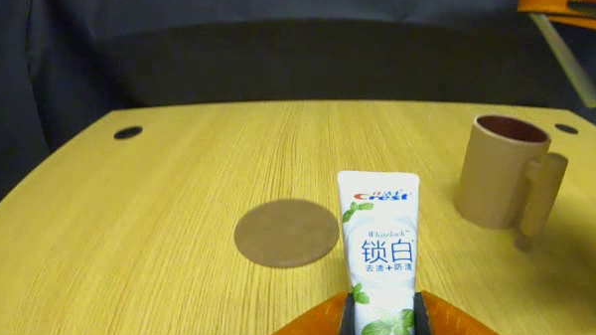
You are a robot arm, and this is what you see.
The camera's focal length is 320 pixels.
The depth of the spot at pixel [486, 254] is 21 centimeters.
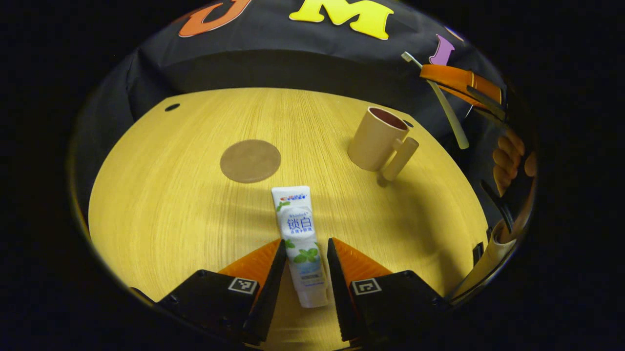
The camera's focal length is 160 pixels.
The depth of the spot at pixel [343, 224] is 17 centimeters.
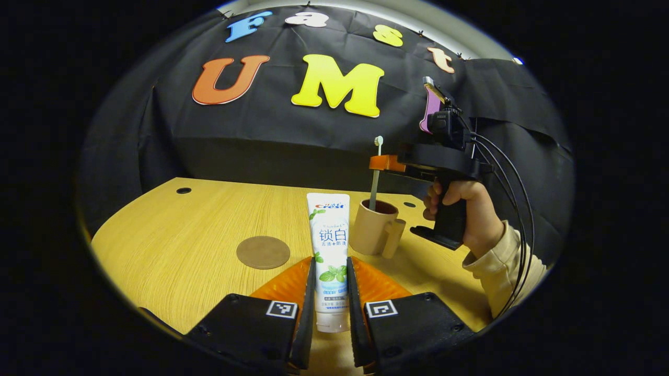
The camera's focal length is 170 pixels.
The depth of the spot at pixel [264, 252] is 23 centimeters.
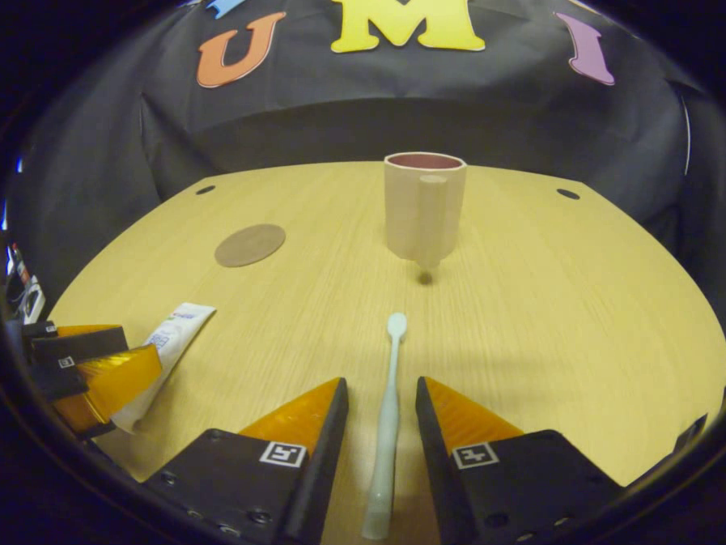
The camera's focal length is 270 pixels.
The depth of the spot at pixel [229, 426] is 13 centimeters.
